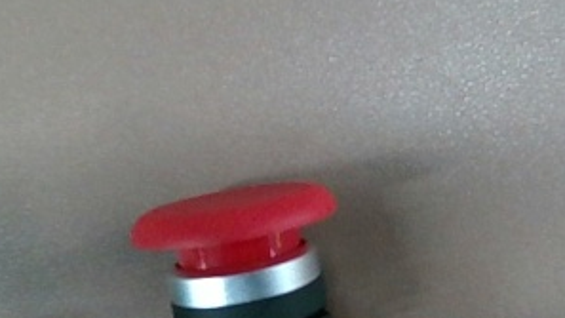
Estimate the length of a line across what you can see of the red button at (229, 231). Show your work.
Physical size ≈ 3.6 cm
Endpoints: (145, 249), (333, 211)
Size in pixels = √((333 − 145)² + (249 − 211)²) = 192 px
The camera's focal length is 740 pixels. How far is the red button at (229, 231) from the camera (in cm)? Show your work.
Depth = focal length × physical size ÷ size in pixels = 740 × 3.6 ÷ 192 = 13.9 cm
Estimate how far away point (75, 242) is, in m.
0.161
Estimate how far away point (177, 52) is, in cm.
15.8
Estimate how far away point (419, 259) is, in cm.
16.3
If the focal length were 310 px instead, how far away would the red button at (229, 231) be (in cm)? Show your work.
Depth = focal length × physical size ÷ size in pixels = 310 × 3.6 ÷ 192 = 5.8 cm
